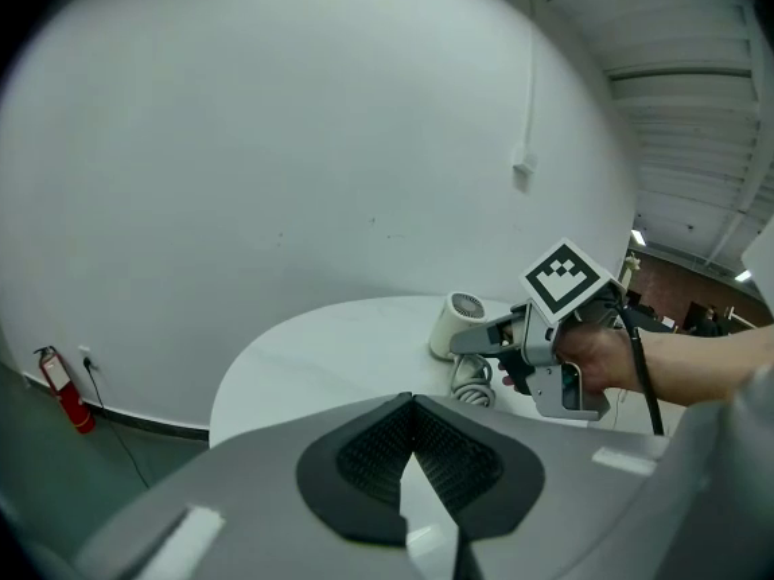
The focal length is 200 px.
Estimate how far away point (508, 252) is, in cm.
82.1
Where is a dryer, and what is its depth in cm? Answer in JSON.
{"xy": [458, 322], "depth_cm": 30.4}
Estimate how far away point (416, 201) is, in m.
0.599
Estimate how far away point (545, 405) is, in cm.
15.8
